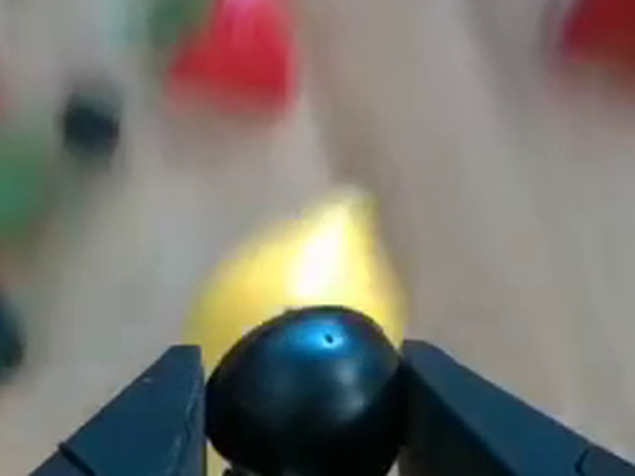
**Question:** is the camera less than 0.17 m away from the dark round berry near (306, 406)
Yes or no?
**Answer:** Yes.

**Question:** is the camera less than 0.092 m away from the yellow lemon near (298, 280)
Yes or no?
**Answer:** No.

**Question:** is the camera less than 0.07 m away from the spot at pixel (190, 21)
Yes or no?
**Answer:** No.

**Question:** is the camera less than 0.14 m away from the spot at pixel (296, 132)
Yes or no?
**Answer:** No.

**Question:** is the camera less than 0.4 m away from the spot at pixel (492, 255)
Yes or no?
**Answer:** Yes.

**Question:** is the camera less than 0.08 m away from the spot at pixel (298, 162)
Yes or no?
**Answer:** No.

